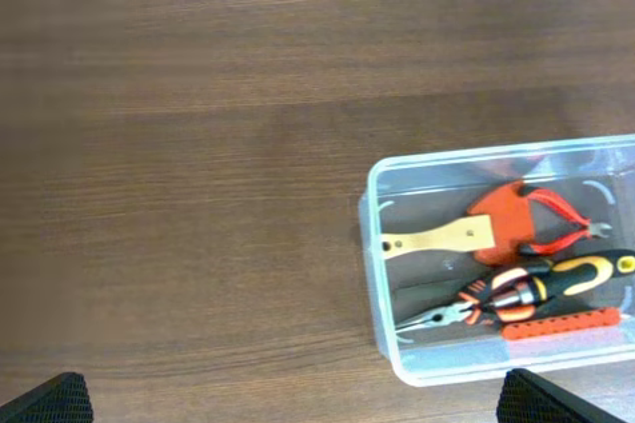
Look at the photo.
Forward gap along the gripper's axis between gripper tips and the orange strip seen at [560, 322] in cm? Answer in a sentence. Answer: The remaining forward travel before the fingers are even with the orange strip seen at [560, 322] is 28.2cm.
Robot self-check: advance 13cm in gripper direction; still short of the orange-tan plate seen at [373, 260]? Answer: The camera can't see the orange-tan plate from here.
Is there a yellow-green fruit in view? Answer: No
